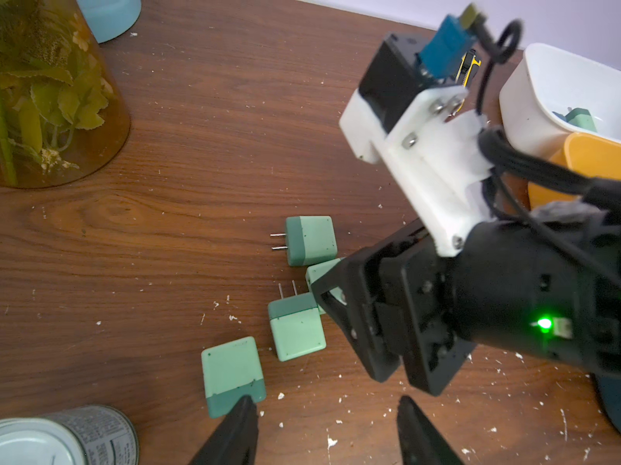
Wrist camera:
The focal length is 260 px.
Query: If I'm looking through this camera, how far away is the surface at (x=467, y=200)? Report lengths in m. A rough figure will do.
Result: 0.12
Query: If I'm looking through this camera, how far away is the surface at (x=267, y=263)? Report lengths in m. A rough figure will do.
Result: 0.26
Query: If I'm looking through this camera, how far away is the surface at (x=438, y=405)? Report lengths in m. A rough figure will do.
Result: 0.23
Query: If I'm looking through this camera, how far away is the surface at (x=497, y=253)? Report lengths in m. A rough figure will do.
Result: 0.10
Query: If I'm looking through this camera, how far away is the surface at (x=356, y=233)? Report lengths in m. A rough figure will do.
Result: 0.29
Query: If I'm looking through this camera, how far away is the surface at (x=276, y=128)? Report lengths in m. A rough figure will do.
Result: 0.33
